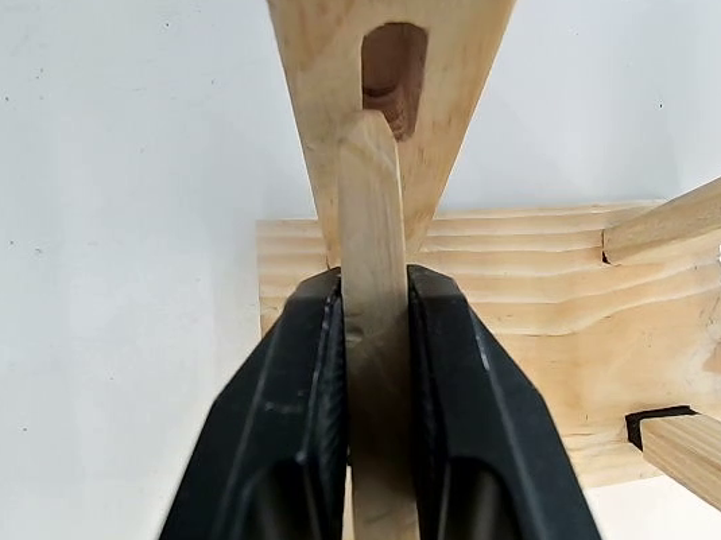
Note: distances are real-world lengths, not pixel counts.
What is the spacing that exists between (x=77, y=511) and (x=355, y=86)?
0.713 feet

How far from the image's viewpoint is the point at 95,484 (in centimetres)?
18.7

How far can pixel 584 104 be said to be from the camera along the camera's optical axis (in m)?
0.218

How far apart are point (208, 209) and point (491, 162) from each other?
0.467ft

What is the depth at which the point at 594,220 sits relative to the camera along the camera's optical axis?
20.1 centimetres

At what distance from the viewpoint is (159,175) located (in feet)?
0.646

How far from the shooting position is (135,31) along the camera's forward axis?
202mm

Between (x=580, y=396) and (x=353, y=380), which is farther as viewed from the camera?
(x=580, y=396)

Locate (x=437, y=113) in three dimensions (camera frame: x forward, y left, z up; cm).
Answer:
(7.6, -1.4, 2.9)

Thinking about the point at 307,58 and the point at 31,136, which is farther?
the point at 31,136

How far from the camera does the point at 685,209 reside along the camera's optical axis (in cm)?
15.6

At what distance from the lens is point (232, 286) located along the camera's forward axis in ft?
0.640

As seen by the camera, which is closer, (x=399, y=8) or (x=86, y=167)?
(x=399, y=8)

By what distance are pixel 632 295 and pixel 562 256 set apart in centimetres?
3.8

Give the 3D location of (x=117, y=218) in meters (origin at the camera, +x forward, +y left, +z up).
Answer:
(0.194, 0.113, 0.024)

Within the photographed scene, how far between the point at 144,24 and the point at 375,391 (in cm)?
22.1

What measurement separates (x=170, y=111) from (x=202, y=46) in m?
0.037

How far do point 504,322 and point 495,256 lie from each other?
31 mm

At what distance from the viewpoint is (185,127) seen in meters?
0.200

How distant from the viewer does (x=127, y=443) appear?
0.619 ft

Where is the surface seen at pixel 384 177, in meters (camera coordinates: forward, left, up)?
(0.077, -0.005, 0.018)
